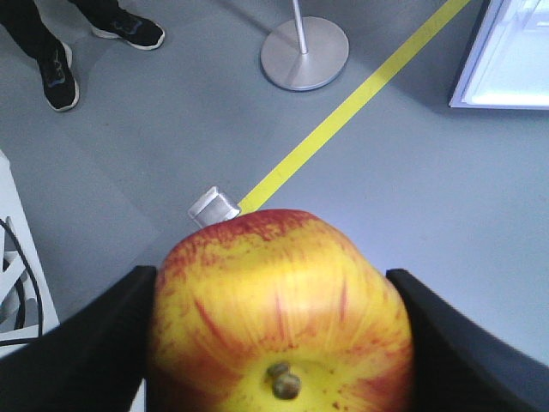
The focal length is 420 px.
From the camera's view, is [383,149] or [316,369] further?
[383,149]

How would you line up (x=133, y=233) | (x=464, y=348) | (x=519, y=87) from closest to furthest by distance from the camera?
(x=464, y=348) → (x=519, y=87) → (x=133, y=233)

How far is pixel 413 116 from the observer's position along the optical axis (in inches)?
48.44

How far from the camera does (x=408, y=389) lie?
9.4 cm

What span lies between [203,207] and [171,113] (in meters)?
0.35

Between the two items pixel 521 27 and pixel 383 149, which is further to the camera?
pixel 383 149

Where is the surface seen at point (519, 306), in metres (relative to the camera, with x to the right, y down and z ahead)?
(0.567, 0.268, 0.979)

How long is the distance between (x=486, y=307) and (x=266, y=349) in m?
1.06

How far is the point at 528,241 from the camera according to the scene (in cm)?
103.7

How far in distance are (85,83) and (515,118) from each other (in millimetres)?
1350

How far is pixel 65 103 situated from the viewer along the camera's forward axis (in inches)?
55.29

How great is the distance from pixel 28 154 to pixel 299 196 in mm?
881

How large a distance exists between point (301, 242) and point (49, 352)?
0.179 feet

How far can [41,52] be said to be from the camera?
4.662 ft

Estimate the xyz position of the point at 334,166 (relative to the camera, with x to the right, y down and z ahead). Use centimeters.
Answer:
(17.8, -6.6, 119.9)

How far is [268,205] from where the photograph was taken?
1197 mm

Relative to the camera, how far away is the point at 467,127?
1.19m

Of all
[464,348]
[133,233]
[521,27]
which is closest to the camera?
[464,348]

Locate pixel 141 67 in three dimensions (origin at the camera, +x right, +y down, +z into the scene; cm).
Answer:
(-44.4, -42.1, 146.4)

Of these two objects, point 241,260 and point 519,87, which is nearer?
point 241,260

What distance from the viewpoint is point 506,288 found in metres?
1.00

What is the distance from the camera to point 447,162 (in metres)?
1.15

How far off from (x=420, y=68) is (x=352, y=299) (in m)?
1.34
